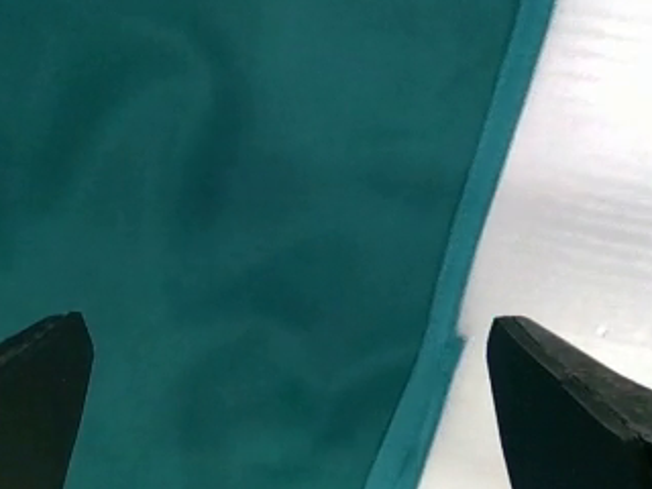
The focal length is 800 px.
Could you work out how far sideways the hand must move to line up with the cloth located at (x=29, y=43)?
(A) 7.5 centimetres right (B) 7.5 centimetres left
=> (B) 7.5 centimetres left
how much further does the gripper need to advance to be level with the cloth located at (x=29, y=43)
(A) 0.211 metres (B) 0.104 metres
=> (B) 0.104 metres
